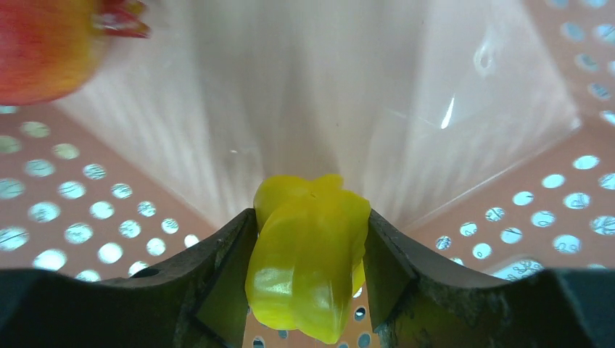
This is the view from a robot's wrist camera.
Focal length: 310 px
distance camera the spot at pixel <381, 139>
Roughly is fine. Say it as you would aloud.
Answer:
Sixteen centimetres.
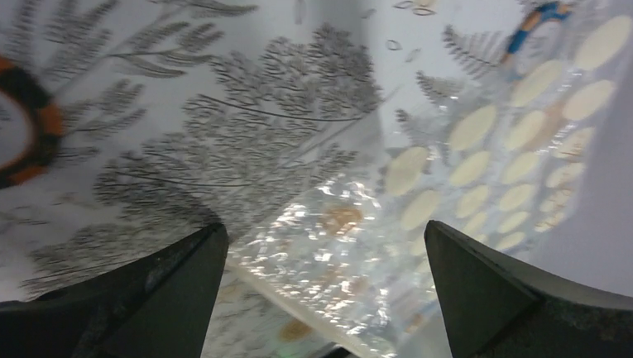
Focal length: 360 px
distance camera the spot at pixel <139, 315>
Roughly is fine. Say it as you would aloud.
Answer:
Eight centimetres.
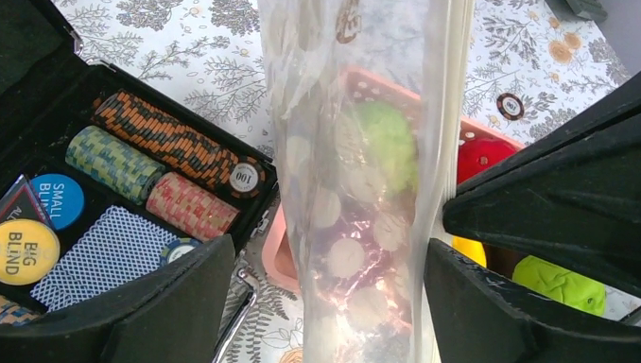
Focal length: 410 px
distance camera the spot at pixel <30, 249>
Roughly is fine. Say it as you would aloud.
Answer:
Thirty-one centimetres.
